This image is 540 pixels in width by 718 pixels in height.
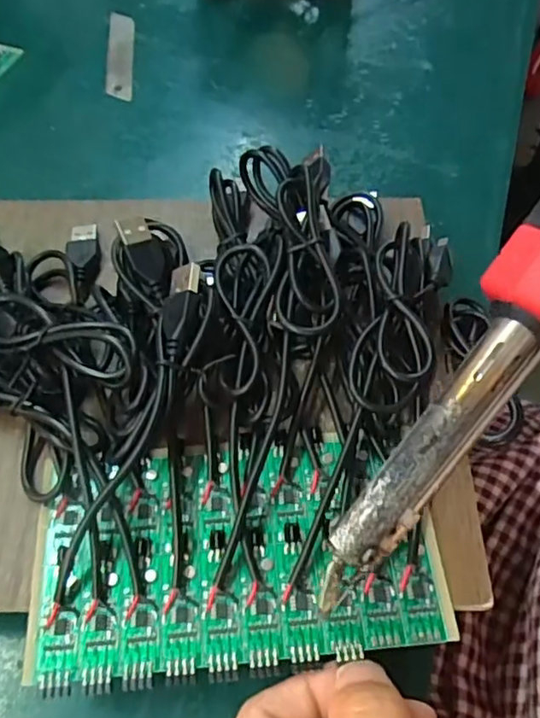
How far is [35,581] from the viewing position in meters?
0.21

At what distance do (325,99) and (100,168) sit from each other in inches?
6.05

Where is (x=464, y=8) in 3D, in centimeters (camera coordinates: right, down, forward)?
(14.7, -26.4, 46.7)

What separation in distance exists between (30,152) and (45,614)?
0.28 metres

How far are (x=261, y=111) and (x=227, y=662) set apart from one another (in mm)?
331

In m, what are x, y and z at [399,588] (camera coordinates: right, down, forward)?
(0.045, 0.079, 0.208)

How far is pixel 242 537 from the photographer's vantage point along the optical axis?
0.694 ft

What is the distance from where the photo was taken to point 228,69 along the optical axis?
0.43 metres

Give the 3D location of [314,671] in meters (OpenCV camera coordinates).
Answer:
(0.014, 0.101, 0.194)

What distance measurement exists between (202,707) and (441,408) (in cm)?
14.0

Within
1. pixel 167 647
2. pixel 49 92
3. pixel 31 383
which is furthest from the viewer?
pixel 49 92

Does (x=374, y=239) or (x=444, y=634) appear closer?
(x=444, y=634)

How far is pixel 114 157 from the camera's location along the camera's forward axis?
1.253 ft

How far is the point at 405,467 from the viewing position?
6.89 inches

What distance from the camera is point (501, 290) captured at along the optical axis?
172 mm

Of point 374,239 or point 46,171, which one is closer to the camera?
point 374,239

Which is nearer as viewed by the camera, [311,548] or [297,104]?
[311,548]

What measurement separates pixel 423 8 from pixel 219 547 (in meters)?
0.44

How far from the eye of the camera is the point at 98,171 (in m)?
0.38

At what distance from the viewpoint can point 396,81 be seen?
0.41m

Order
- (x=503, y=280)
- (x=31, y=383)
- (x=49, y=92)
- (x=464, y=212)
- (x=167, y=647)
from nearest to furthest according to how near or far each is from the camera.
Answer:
(x=503, y=280) → (x=167, y=647) → (x=31, y=383) → (x=464, y=212) → (x=49, y=92)

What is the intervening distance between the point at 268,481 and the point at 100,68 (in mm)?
332

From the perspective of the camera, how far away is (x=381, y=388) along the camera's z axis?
241 millimetres
